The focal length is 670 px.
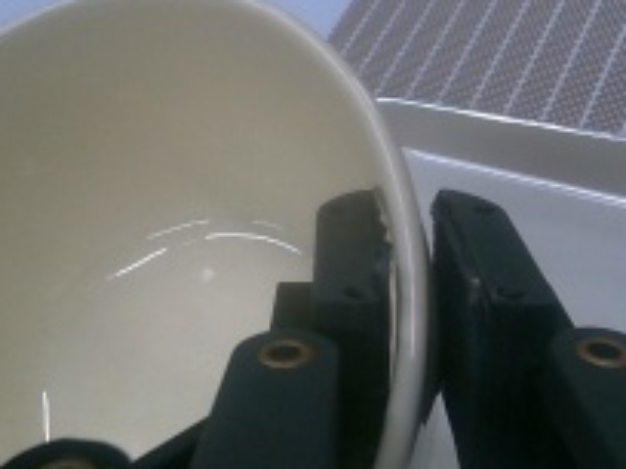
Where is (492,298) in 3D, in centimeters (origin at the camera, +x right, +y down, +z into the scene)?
(2.0, 0.7, 7.2)

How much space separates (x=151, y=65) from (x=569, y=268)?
126 mm

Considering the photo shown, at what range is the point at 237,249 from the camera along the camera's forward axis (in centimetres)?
14.8

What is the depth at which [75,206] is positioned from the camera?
5.86 inches

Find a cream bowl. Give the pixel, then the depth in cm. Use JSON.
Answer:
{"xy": [44, 292], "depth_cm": 15.6}

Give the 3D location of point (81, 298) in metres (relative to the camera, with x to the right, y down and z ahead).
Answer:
(-0.053, 0.015, 0.157)

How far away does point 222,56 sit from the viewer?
0.11 m

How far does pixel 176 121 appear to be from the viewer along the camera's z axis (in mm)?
131

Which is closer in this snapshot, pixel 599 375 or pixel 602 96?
pixel 599 375

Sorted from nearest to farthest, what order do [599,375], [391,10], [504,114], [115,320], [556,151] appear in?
1. [599,375]
2. [115,320]
3. [556,151]
4. [504,114]
5. [391,10]

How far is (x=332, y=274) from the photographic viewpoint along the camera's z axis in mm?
79

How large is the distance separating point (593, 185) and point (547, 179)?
0.045 feet

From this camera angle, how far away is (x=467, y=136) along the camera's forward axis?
0.21 meters

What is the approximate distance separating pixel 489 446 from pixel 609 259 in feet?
0.41

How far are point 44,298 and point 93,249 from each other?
0.052ft

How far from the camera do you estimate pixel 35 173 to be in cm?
14.0

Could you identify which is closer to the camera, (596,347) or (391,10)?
(596,347)

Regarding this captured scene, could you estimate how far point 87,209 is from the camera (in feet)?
0.49
